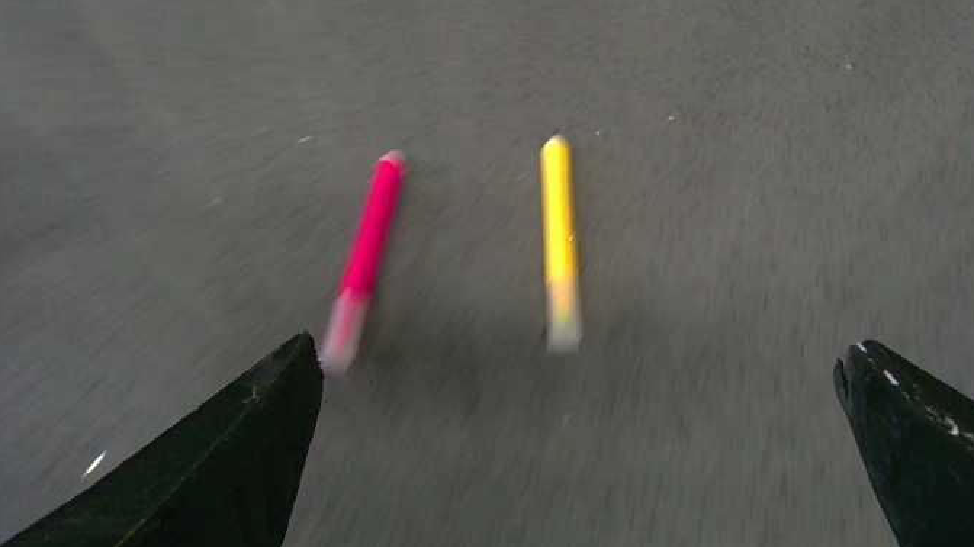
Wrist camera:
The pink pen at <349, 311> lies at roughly 0.32 m from the camera.
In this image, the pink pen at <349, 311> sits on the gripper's left.
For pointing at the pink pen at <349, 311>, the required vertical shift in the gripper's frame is down.
